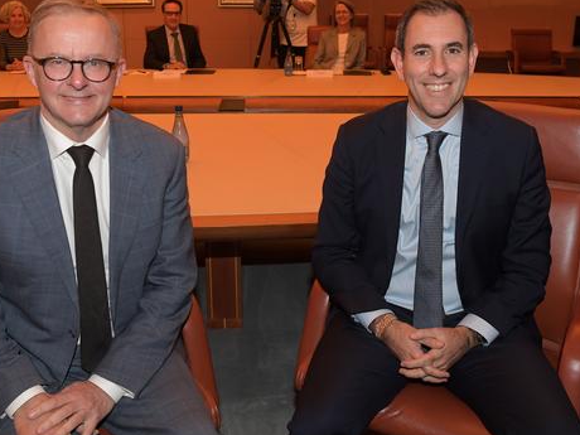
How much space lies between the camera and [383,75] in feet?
17.5

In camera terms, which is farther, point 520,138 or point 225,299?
point 225,299

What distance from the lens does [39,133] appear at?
1.49 meters

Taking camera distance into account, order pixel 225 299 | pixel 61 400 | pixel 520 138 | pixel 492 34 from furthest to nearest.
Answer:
pixel 492 34 → pixel 225 299 → pixel 520 138 → pixel 61 400

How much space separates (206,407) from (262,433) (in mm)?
859

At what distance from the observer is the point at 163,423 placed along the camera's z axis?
146 centimetres

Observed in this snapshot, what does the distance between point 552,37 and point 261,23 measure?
3.90 meters

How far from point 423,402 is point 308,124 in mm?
2007

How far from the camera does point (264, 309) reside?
3195mm

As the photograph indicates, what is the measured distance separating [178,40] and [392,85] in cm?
223

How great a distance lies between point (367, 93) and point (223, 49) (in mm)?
5011

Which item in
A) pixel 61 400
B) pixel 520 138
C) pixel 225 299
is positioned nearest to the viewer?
pixel 61 400

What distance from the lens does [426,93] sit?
1.69 metres

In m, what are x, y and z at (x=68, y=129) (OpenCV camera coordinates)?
(-0.46, -0.18, 1.48)

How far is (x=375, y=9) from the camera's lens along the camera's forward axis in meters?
9.33

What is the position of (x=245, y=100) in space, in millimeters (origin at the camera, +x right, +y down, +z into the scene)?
(-250, -654, 4014)

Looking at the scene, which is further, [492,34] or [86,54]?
[492,34]

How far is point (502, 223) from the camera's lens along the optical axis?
1.73 meters

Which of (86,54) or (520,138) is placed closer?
(86,54)

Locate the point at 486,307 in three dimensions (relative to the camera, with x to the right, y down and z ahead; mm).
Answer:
(449, 206, 1685)

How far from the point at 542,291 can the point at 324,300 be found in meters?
0.51

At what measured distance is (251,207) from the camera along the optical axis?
7.15 feet

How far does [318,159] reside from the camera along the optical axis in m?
2.77
